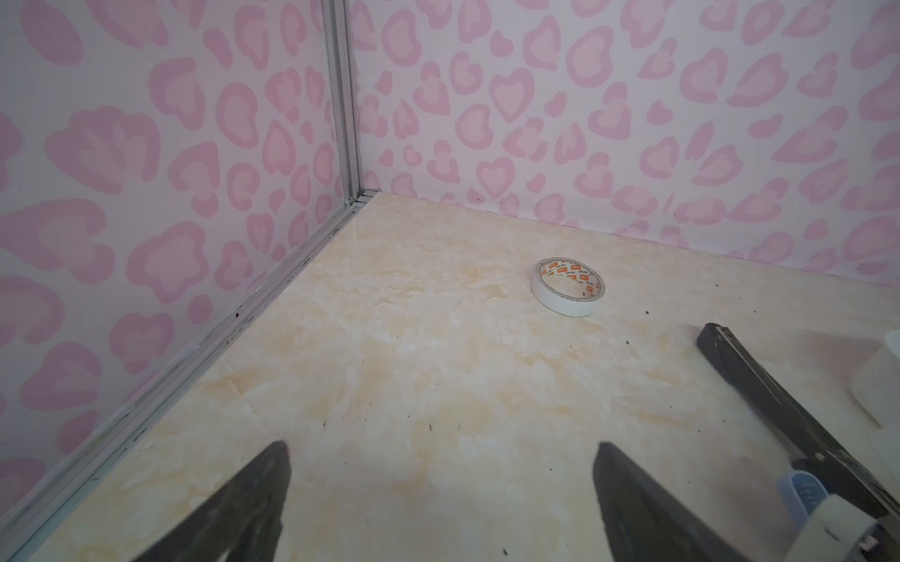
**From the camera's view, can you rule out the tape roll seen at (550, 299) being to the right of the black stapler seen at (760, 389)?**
yes

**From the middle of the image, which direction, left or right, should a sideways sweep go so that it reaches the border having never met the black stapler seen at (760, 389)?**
left

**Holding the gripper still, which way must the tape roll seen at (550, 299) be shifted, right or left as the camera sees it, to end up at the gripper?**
left

